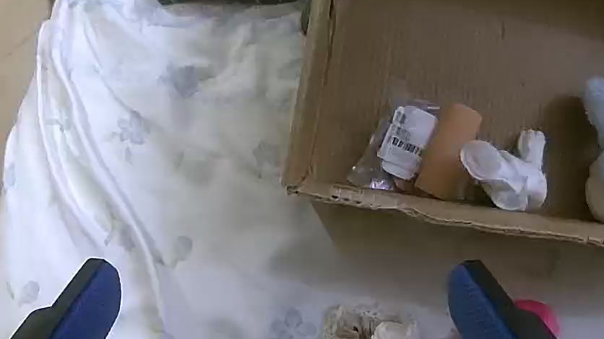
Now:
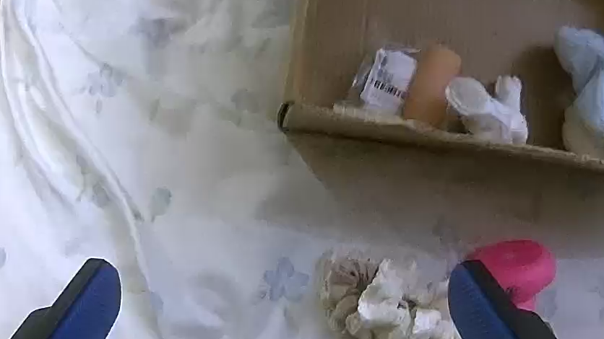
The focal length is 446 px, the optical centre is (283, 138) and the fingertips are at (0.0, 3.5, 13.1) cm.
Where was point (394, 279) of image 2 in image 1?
out of view
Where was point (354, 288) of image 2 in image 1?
out of view
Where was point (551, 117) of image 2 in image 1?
[575, 172]
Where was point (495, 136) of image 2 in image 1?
[510, 198]
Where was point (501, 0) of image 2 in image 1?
[529, 48]
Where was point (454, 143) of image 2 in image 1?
[456, 219]
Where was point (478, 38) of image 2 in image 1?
[504, 89]
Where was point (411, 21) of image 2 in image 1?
[434, 74]
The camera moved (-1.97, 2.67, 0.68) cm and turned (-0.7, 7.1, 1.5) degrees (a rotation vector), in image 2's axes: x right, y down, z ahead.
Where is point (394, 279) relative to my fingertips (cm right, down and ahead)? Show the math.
Match in image 1: out of view, so can't triangulate
Depth by eye ≈ 17.1 cm
Right of the camera ≈ 4.5 cm
Down from the camera ≈ 5.8 cm
Offset = (right, down, depth) - fingertips = (4.5, 5.8, 17.1) - (0.0, 3.5, 13.1) = (4.5, 2.3, 4.0) cm
Between the fingers? no
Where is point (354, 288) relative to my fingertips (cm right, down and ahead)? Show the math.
Match in image 1: out of view, so can't triangulate
Depth by eye ≈ 19.4 cm
Right of the camera ≈ 3.2 cm
Down from the camera ≈ 6.9 cm
Offset = (right, down, depth) - fingertips = (3.2, 6.9, 19.4) - (0.0, 3.5, 13.1) = (3.2, 3.4, 6.3) cm
Between the fingers? no
